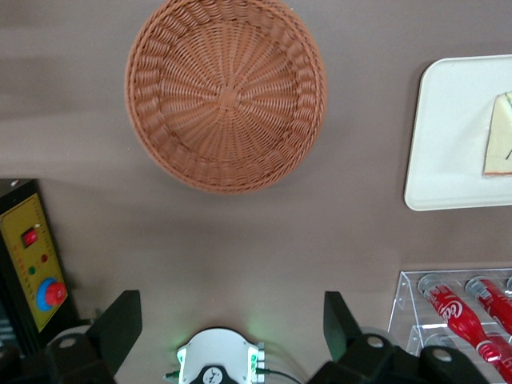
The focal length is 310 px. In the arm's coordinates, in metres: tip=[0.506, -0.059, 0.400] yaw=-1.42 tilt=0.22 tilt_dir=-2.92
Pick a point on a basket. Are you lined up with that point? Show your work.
Basket: at (226, 91)
Going straight down, the gripper lands at: (245, 142)
Gap right in the image ≈ -0.028 m
Gap up in the image ≈ 0.081 m
Image right, in the arm's axes = (cos(yaw), sin(yaw)) = (cos(-1.42), sin(-1.42)) = (0.150, -0.989)
Image up, in the arm's axes = (-sin(yaw), cos(yaw)) = (0.989, 0.150)
Move = gap right × image right + gap up × image up = -0.028 × (0.150, -0.989) + 0.081 × (0.989, 0.150) = (0.076, 0.040) m
New position = tip + move = (0.506, -0.059) + (0.076, 0.040) = (0.582, -0.019) m
Distance to move = √(0.076² + 0.040²) = 0.086 m
Lined up (within 0.02 m)? 0.086 ≥ 0.02, so no
